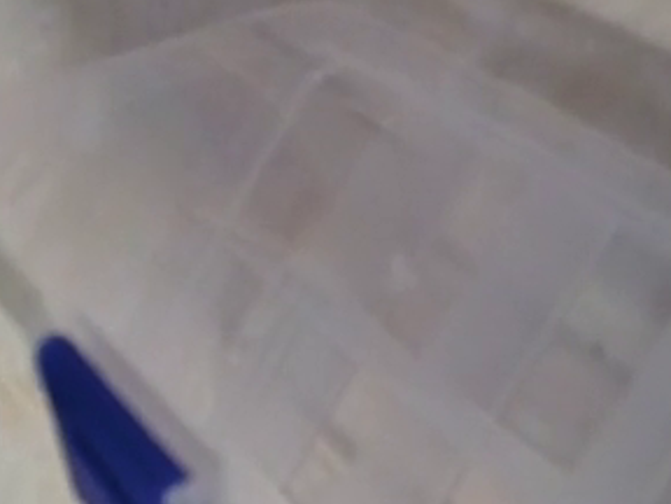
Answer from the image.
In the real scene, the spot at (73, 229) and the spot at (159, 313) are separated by 0.034 m, point to point.
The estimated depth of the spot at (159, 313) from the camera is 0.207 m.
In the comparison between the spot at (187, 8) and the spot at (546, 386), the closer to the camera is the spot at (546, 386).
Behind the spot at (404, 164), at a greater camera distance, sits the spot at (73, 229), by 0.051 m.
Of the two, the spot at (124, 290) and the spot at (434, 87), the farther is the spot at (124, 290).
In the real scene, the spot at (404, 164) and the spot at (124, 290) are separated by 0.064 m, point to point.
